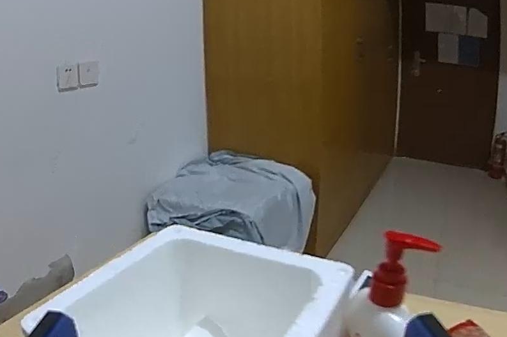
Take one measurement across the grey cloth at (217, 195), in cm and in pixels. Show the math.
Actual span: about 69.5 cm
Edge pixels: (156, 187), (314, 208)
Span in the image = sqrt((314 - 156)^2 + (208 - 187)^2) = 159 px
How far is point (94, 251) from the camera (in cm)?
141.6
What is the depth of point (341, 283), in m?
0.267
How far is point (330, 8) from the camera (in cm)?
155.7
